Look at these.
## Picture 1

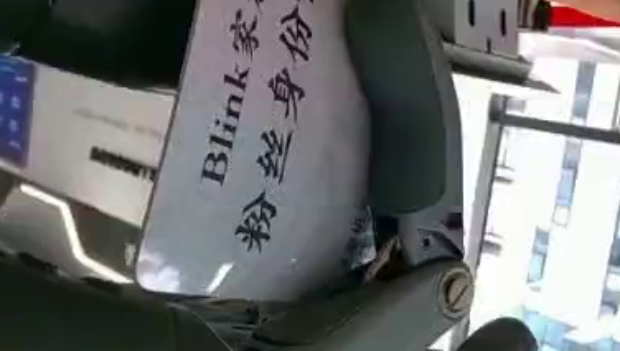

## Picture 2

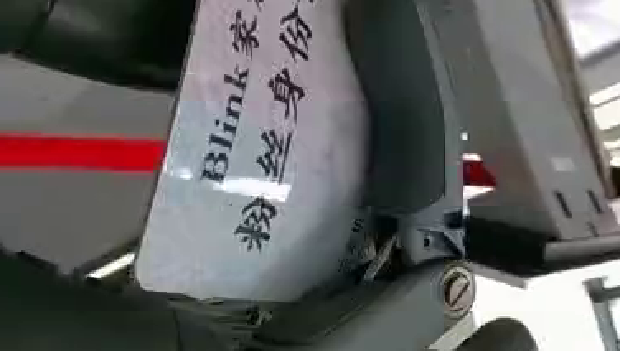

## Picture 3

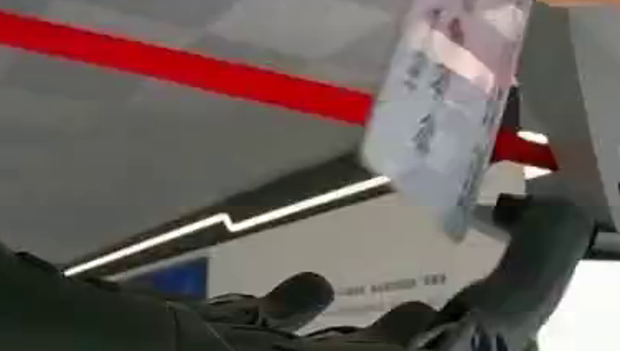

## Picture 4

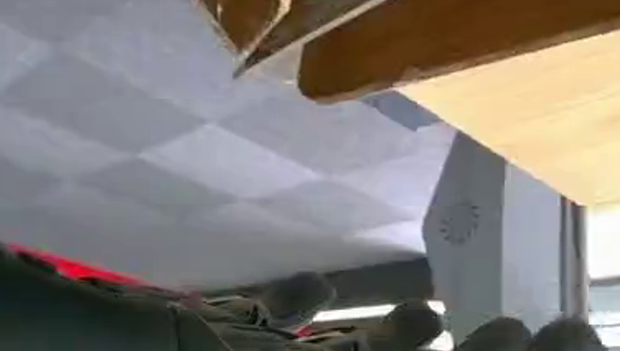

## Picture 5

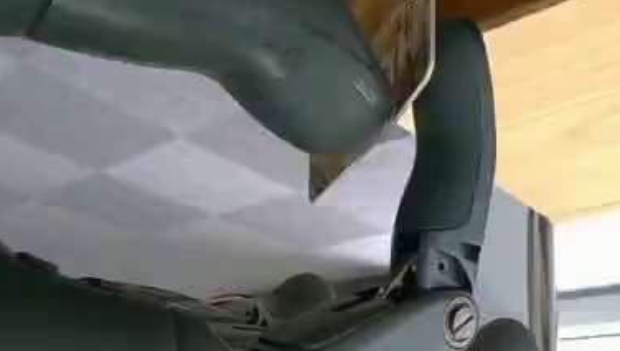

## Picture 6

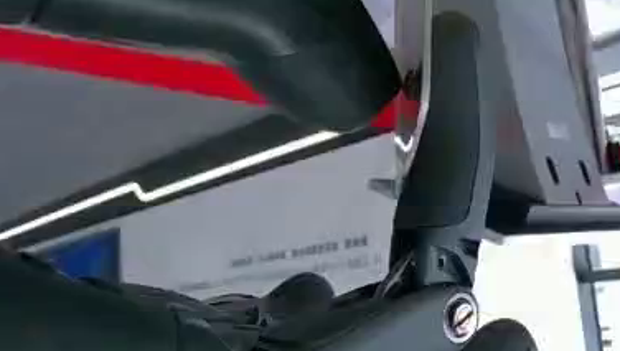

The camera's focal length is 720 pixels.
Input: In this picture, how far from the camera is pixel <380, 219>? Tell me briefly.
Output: Close to 3.7 m.
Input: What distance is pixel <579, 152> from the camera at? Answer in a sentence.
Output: It's roughly 1.3 m from the lens.
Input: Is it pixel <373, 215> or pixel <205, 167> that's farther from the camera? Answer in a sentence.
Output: The more distant is pixel <205, 167>.
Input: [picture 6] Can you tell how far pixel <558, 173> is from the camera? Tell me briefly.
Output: Roughly 1.2 m from the viewpoint.
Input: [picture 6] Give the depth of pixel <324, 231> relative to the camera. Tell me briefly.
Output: 4.0 m.
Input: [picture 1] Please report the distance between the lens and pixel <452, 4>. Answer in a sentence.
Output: Pixel <452, 4> sits about 1.2 m away.
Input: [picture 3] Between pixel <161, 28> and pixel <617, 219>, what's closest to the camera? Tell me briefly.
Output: Going with pixel <617, 219>.
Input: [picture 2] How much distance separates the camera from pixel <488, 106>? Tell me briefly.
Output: Close to 1.2 m.
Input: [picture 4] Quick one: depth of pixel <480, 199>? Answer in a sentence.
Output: Pixel <480, 199> sits about 1.3 m away.
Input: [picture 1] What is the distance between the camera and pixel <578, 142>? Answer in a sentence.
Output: Its depth is about 3.8 m.
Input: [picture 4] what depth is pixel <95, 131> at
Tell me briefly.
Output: Roughly 2.6 m from the viewpoint.
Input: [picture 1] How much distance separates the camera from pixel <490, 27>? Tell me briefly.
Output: 1.2 m, roughly.
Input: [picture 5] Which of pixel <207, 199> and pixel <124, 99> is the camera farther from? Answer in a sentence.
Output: The farther one is pixel <207, 199>.
